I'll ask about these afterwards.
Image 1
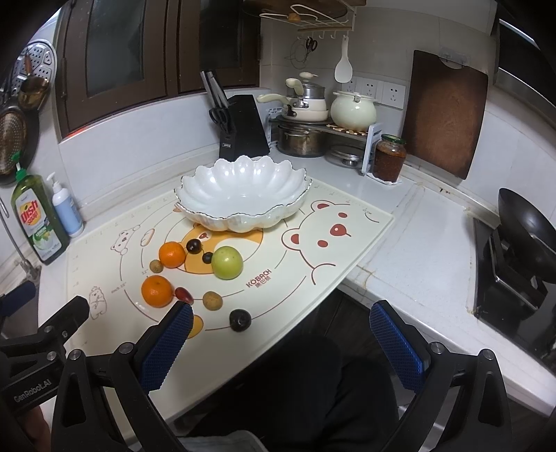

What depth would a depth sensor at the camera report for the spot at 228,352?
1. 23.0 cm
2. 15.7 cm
1
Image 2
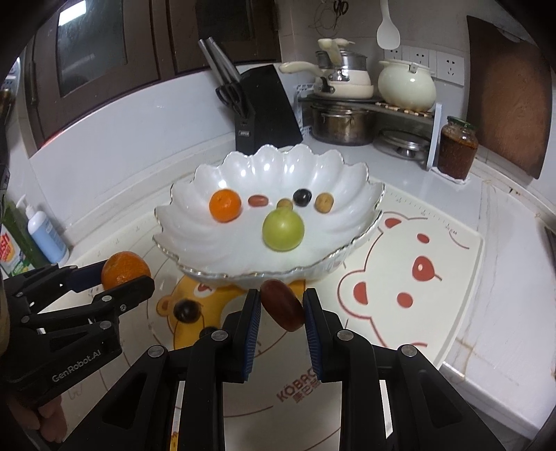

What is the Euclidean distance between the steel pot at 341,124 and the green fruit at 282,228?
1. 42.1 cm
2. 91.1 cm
1
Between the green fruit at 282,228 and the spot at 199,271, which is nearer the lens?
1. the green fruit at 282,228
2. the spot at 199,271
2
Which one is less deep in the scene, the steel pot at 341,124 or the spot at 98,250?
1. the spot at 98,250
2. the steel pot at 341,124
1
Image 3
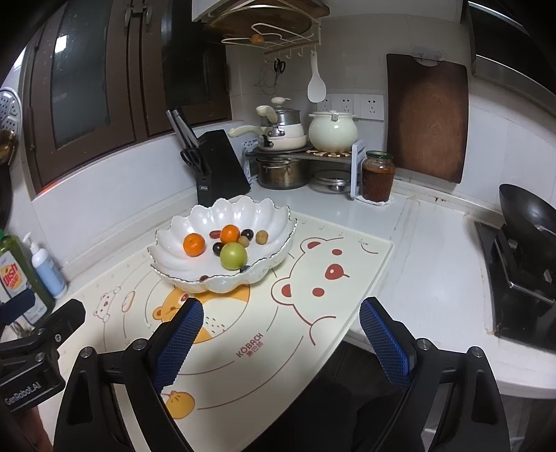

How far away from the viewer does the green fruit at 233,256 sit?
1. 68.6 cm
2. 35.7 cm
2
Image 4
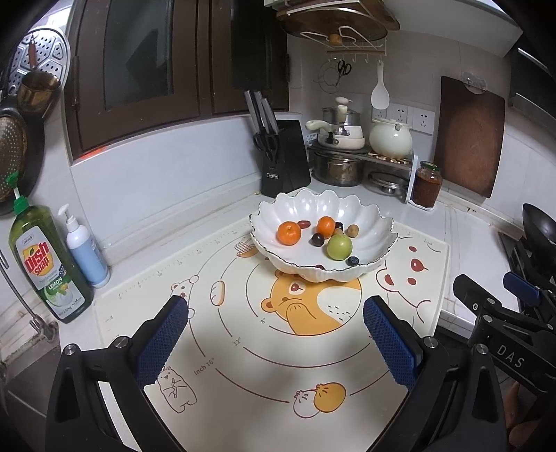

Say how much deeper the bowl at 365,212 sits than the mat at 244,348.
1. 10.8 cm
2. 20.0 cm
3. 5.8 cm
2
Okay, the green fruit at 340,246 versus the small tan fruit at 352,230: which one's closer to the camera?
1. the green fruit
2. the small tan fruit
1
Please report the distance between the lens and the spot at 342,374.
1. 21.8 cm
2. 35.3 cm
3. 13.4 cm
1
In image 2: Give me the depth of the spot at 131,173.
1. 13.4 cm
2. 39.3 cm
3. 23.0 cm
2
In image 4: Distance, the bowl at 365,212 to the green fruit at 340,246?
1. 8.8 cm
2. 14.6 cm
2
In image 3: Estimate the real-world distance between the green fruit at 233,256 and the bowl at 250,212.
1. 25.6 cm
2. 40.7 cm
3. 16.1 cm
3
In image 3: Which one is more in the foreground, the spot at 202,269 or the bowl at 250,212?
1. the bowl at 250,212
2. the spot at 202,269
2
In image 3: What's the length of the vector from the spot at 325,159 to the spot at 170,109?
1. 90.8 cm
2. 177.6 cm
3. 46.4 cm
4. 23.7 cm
3
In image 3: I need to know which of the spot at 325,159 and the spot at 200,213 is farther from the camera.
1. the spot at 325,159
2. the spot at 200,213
1
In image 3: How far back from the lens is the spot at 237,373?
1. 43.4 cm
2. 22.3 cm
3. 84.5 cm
2
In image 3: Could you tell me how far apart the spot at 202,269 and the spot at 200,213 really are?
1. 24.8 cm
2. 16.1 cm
2
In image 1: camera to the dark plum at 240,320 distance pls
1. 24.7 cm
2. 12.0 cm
1
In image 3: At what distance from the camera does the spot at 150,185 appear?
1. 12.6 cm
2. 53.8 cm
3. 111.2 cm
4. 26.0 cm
2
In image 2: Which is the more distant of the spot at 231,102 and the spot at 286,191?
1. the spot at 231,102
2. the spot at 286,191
1
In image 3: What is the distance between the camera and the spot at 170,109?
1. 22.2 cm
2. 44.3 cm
2
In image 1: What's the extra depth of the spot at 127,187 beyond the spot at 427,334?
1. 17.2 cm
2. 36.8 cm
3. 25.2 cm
3
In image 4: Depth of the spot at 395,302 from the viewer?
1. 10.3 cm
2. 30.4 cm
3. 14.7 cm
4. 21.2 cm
2
